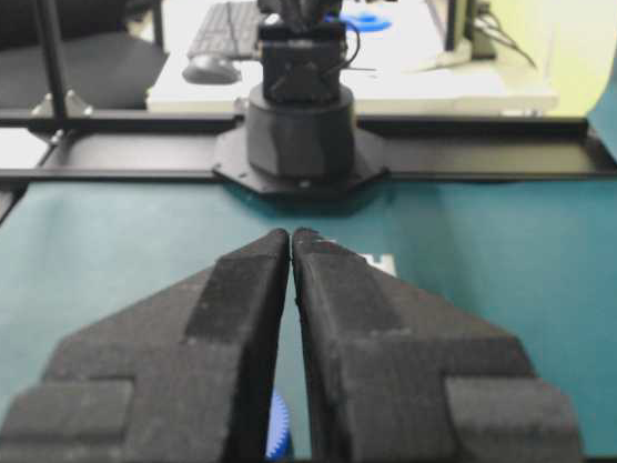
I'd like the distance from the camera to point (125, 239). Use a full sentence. The image puts point (125, 239) at a depth of 59.9 centimetres.
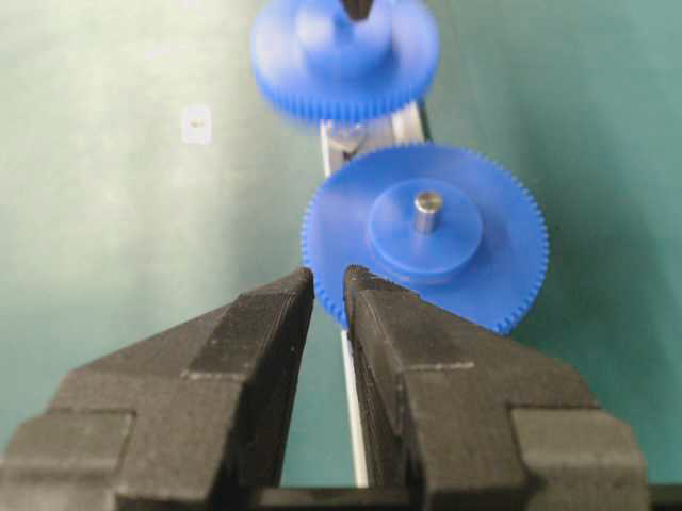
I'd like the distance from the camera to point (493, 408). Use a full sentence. The image puts point (493, 408) at a depth of 7.7 centimetres.
